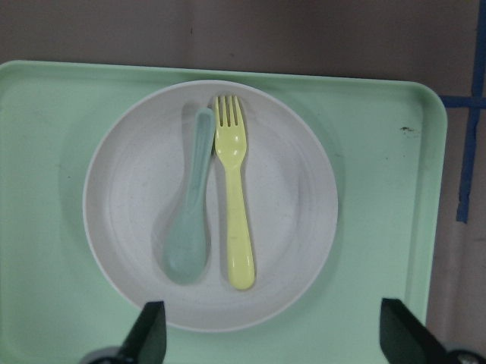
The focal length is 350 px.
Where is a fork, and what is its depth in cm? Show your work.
Location: (230, 140)
Edge pixels: (227, 97), (240, 289)
Span in pixels = √((240 − 227)² + (289 − 97)²) = 192 px
True span ≈ 16.1 cm
Distance from the camera = focal length × true span / span in pixels = 350 × 16.1 / 192 = 29.3 cm
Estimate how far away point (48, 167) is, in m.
0.29
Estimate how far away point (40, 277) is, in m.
0.30
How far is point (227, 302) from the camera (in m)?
0.31
